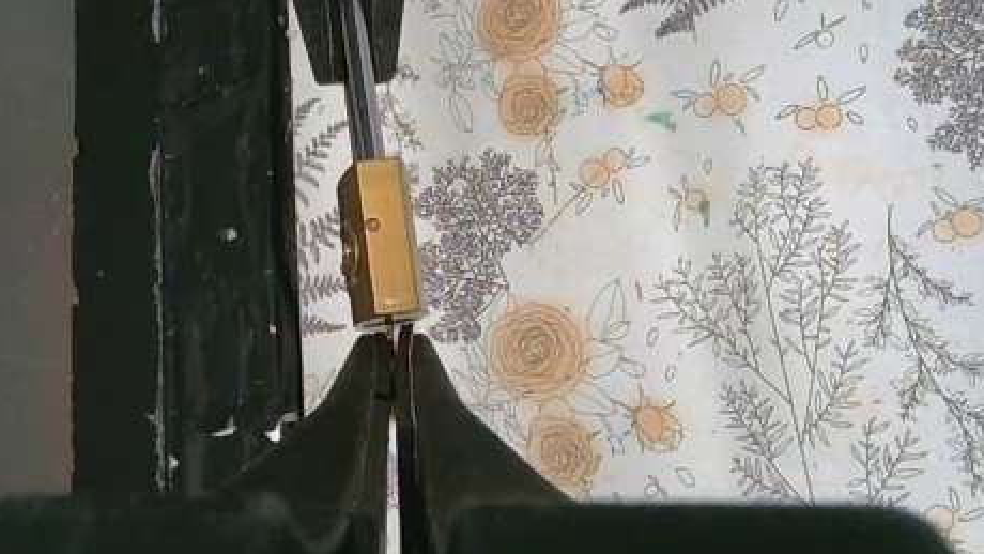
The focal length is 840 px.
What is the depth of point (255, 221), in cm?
40.8
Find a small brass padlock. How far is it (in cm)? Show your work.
Location: (383, 279)
Opposite edges: (366, 161), (389, 327)
Apparent size = sqrt((389 - 366)^2 + (327 - 161)^2) = 168 px
Actual size: about 2.7 cm
Distance = focal length * actual size / apparent size = 840 * 2.7 / 168 = 13.5 cm
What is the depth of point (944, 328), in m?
0.297
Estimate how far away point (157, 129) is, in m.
0.434
